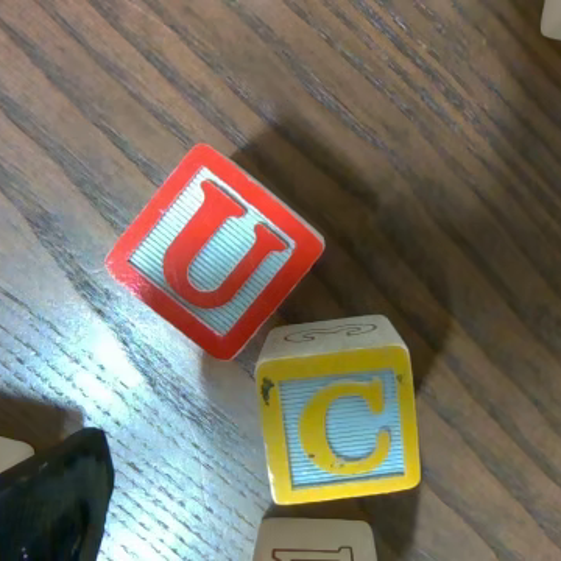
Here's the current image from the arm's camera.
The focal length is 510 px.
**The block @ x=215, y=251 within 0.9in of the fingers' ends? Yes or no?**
No

